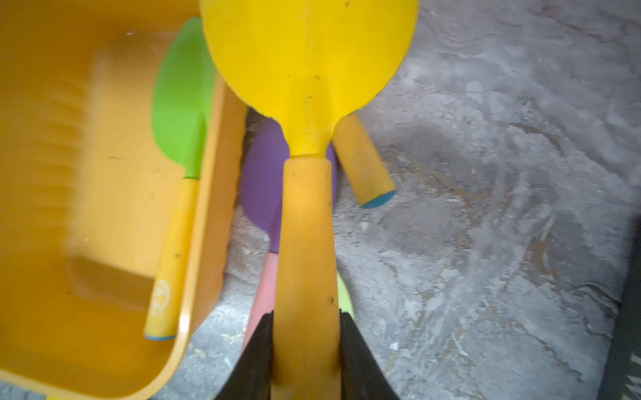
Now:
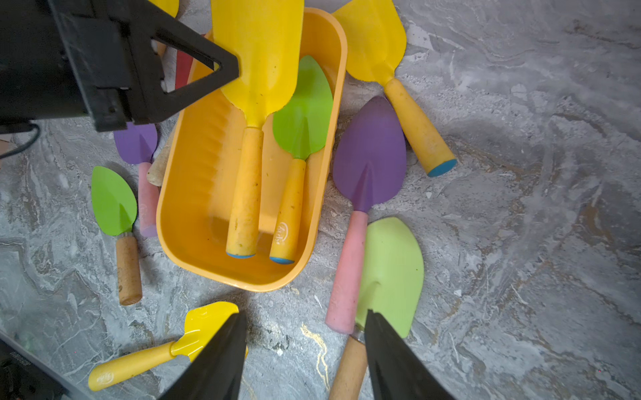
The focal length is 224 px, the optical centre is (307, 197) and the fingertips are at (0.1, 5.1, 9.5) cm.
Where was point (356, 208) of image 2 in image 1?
[272, 248]
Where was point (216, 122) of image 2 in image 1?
[61, 118]
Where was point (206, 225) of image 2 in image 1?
[64, 271]
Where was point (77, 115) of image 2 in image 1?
out of view
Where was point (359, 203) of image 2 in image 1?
[275, 241]
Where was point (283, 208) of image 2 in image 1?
[164, 257]
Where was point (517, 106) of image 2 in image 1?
[471, 111]
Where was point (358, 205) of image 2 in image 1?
[274, 245]
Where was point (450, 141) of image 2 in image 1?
[391, 155]
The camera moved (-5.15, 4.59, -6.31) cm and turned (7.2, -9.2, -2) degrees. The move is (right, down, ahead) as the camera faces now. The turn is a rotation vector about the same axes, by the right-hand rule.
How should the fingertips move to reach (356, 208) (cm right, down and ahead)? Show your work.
Same point in image 1: (272, 248)
Lens distortion: small
Corrected for the turn = (272, 248) rotated by (-7.2, 9.2, 2) degrees = (305, 277)
Shift in y = 277 - 208 = 69 px
Pixels from centre = 277 - 197 = 80 px
Depth = (focal length * move down - pixels from centre * move ahead) / shift = (224 * 4.59 - 80 * (-6.31)) / 69 = (1028.16 - (-504.8)) / 69 = 1532.96 / 69 = 22.2 cm
Right of the camera = (x - centre x) * depth / focal length = (356 - 307) * 22.2 / 224 = 4.9 cm
Down from the camera = (y - centre y) * depth / focal length = (208 - 197) * 22.2 / 224 = 1.1 cm
Offset = (right, down, depth) - fingertips = (4.9, 1.1, 22.2) - (0.1, 5.1, 9.5) = (4.8, -4.0, 12.7) cm
Would the fingertips close on that exact spot? no
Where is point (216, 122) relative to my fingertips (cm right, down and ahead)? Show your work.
Same point in image 1: (61, 118)
Lens distortion: small
Corrected for the turn = (61, 118) rotated by (-7.2, 9.2, 2) degrees = (137, 150)
Shift in x = 137 - 216 = -79 px
Pixels from centre = 137 - 307 = -170 px
Depth = (focal length * move right - pixels from centre * move ahead) / shift = (224 * (-5.15) - (-170) * (-6.31)) / (-79) = (-1153.6 - 1072.7) / (-79) = -2226.3 / (-79) = 28.2 cm
Right of the camera ~ -11.4 cm
Down from the camera ~ -8.7 cm
Offset = (right, down, depth) - fingertips = (-11.4, -8.7, 28.2) - (0.1, 5.1, 9.5) = (-11.5, -13.8, 18.7) cm
Would the fingertips close on that exact spot? no
